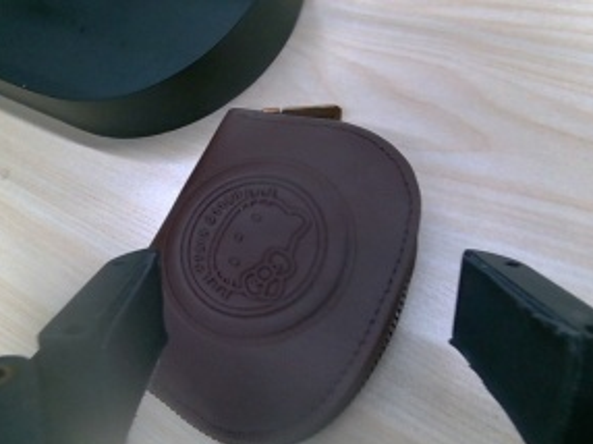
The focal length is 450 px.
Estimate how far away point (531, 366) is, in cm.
7.5
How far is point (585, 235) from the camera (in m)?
0.144
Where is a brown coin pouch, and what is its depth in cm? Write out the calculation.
Location: (287, 241)
Opposite edges: (201, 431), (353, 126)
Apparent size = sqrt((353 - 201)**2 + (431 - 126)**2) = 341 px
True size ~ 10.6 cm
Depth = focal length * true size / apparent size = 450 * 10.6 / 341 = 14.0 cm
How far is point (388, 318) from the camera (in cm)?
12.8
